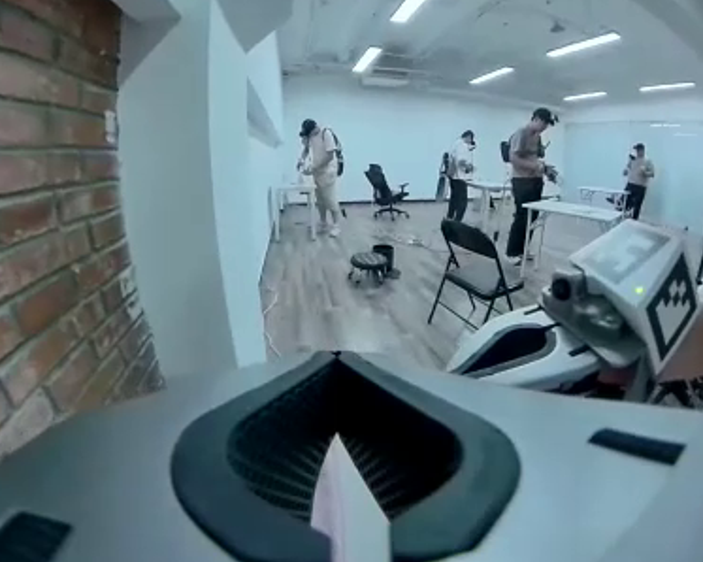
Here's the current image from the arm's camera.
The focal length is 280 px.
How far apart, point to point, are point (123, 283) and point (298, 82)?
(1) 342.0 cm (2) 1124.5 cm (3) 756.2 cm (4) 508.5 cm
4

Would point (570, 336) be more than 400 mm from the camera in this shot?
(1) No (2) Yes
1

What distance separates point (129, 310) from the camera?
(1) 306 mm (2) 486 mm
2

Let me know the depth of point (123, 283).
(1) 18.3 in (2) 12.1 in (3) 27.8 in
1

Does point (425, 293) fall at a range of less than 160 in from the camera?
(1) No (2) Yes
2

